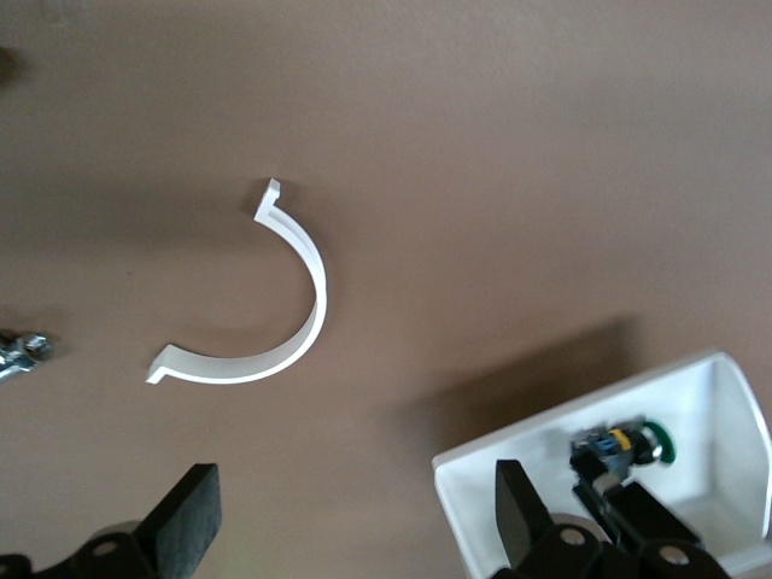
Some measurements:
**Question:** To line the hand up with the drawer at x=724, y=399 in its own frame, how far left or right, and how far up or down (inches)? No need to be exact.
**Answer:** Right: 12 in and down: 2 in.

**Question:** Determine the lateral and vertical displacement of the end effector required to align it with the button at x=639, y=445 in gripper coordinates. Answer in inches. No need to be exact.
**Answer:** Right: 9 in and down: 4 in.

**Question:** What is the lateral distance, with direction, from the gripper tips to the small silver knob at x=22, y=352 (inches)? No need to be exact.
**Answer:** Left: 11 in.

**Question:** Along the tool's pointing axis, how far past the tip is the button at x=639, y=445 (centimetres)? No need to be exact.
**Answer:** 25 cm.

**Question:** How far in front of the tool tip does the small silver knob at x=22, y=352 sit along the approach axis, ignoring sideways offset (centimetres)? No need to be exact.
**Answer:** 19 cm.

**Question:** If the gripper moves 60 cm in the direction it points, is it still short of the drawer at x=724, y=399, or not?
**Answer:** No.

